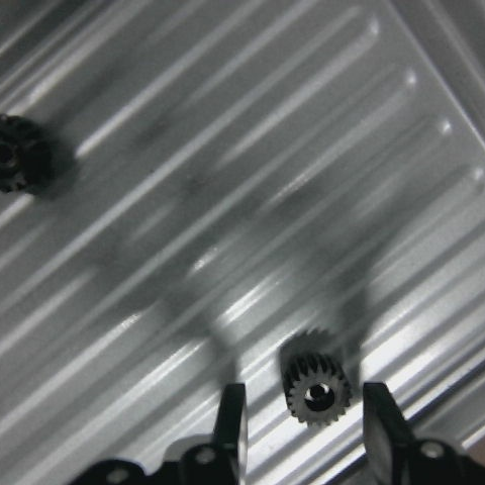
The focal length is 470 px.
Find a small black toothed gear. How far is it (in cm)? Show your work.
Position in the image: (6, 151)
Opposite edges: (4, 114), (4, 191)
Apparent span = 191 - 114 = 77 px
True span ≈ 2.1 cm
Distance = focal length * true span / apparent span = 470 * 2.1 / 77 = 12.8 cm
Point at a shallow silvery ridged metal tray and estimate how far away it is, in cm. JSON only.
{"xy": [363, 171], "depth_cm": 15.3}
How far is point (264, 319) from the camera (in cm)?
16.0
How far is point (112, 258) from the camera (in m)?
0.152
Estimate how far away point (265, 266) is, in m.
0.157
